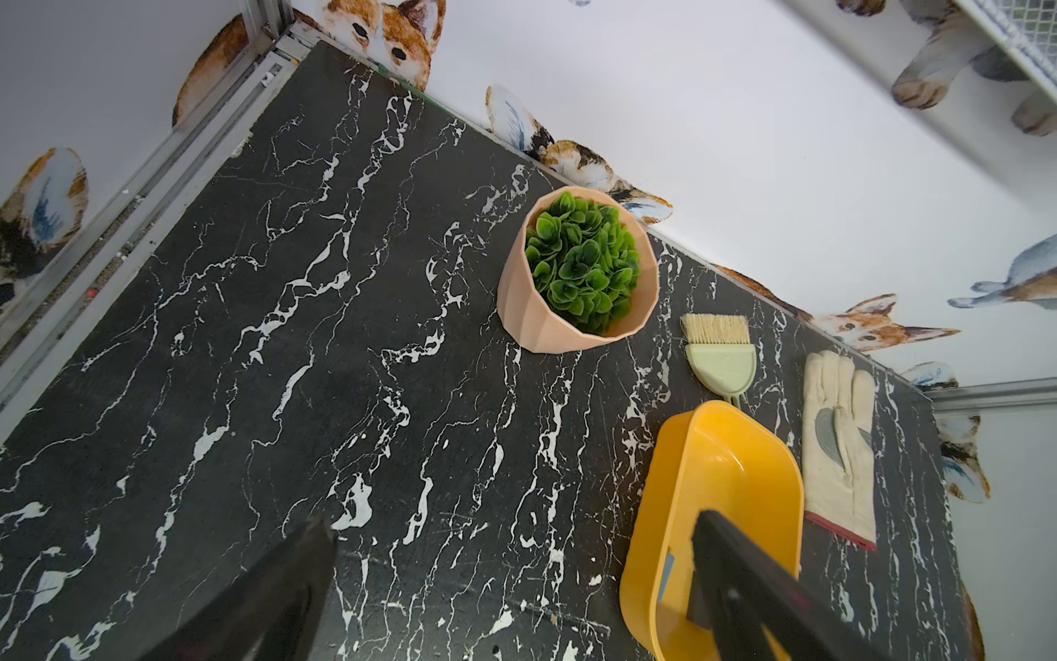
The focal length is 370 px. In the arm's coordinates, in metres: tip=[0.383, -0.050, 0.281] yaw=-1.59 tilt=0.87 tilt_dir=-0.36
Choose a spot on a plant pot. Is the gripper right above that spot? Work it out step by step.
Plant pot: at (534, 324)
Spot straight below the gripper: (406, 482)
Offset right in the image ≈ 0.088 m
Offset up in the image ≈ 0.123 m
Image right, in the arm's axes = (cos(yaw), sin(yaw)) = (cos(-1.59), sin(-1.59)) = (-0.019, -1.000)
Image up, in the arm's axes = (-sin(yaw), cos(yaw)) = (1.000, -0.019)
Move = offset right × image right + offset up × image up = 0.088 × (-0.019, -1.000) + 0.123 × (1.000, -0.019) = (0.121, -0.090) m
Target = tip + move = (0.383, -0.050) + (0.121, -0.090) = (0.504, -0.140) m
Distance to move = √(0.121² + (-0.090)²) = 0.151 m
Lined up (within 0.02 m)? 0.151 ≥ 0.02, so no
